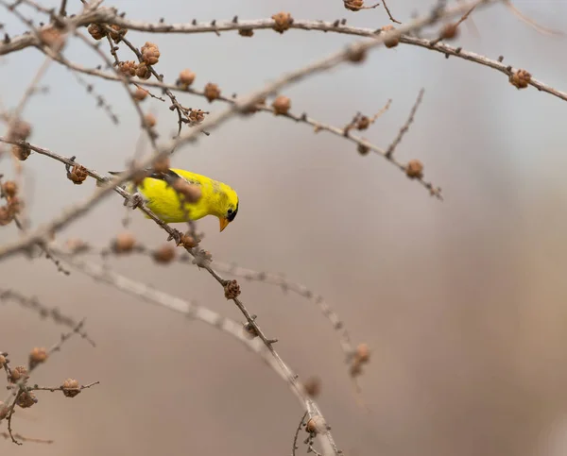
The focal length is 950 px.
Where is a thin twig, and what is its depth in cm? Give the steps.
Location: (405, 125)
Edge pixels: (387, 157), (424, 89)
Size in the image = sqrt((424 - 387)**2 + (157 - 89)**2) = 77 px
Real size ~ 6.3 cm
Distance from the camera = focal length * real size / size in the image = 950 * 6.3 / 77 = 77.7 cm
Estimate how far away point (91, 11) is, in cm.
80.2
